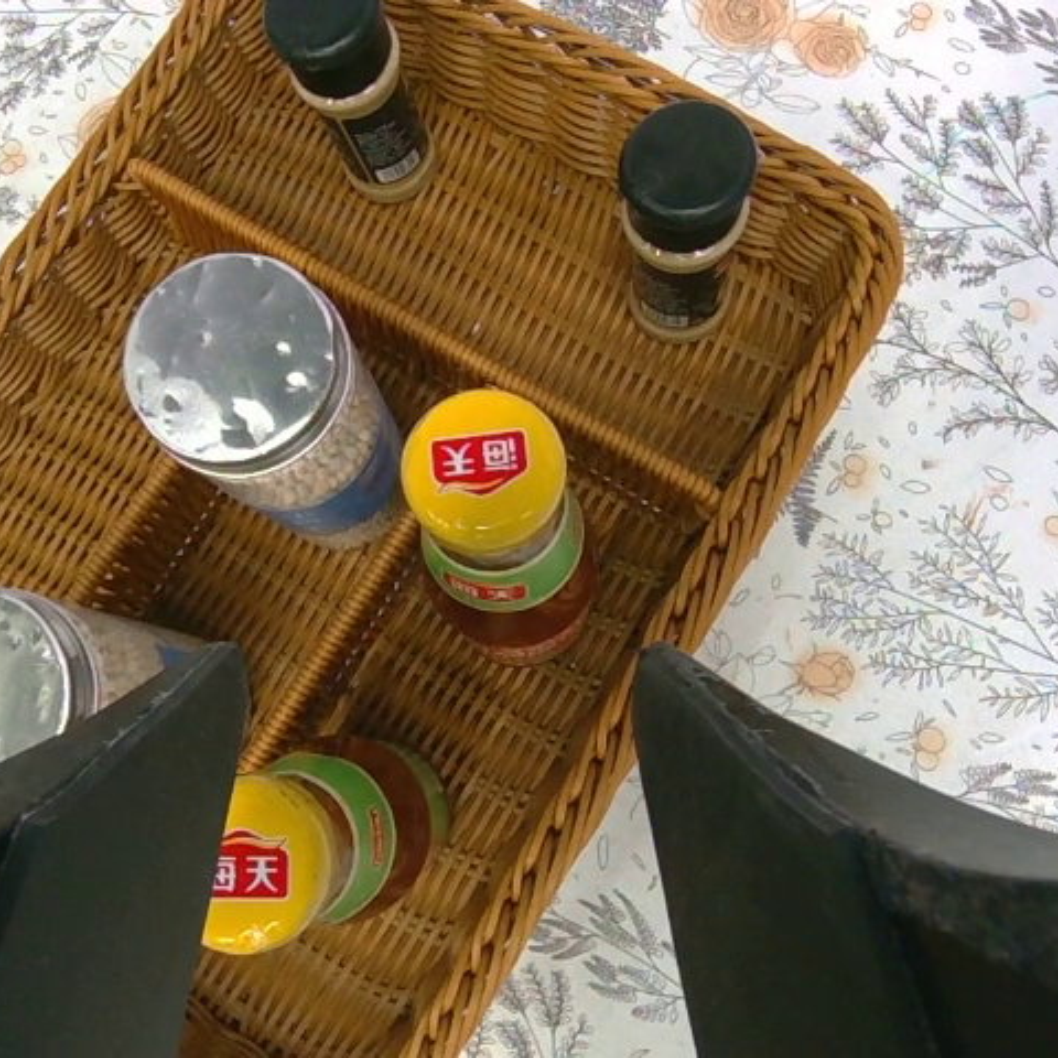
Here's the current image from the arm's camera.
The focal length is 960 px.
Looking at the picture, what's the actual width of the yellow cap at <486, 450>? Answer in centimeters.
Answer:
Just about 3.2 cm.
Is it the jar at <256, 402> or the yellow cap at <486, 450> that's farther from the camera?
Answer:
The farther one is the jar.
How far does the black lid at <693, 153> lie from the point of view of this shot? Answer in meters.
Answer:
Roughly 0.284 m from the viewpoint.
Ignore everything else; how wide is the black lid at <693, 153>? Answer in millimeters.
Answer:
Somewhere near 39 mm.
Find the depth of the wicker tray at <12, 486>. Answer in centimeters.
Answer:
Somewhere near 40.4 cm.
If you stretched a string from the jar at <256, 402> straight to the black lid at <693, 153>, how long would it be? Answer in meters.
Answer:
Roughly 0.153 m.
